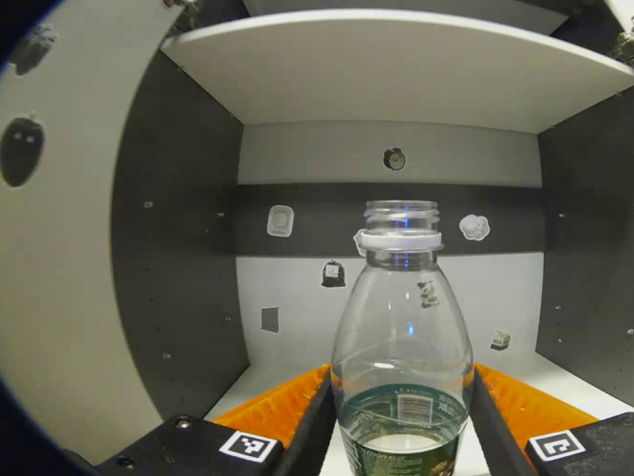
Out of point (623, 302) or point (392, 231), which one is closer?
point (392, 231)

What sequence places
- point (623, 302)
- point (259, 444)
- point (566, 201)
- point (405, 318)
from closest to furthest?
point (259, 444)
point (405, 318)
point (623, 302)
point (566, 201)

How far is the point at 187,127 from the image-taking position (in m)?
0.296

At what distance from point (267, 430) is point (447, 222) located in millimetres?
396

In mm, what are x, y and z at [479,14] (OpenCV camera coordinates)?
(207, -387, 287)

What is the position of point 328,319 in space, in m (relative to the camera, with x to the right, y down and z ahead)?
(0.013, 0.135, 0.431)

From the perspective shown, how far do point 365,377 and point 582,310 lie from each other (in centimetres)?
37.6

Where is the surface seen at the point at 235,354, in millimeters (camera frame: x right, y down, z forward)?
(-132, 194, 417)

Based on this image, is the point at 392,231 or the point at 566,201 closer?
the point at 392,231

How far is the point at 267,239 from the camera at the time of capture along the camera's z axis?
17.37 inches

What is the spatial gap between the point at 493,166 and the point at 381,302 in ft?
1.337

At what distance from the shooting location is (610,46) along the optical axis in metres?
0.155

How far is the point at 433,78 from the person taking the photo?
0.276 m

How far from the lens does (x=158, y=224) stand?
0.869 feet

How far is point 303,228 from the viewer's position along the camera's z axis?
0.435 meters

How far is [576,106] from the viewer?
257mm

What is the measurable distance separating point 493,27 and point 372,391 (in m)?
0.311

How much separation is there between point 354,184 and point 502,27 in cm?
30.5

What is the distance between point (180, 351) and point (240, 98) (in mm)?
340

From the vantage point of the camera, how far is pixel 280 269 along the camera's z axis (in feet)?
1.441

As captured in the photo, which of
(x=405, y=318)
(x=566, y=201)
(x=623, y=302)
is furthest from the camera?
(x=566, y=201)

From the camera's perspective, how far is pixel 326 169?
1.421 feet
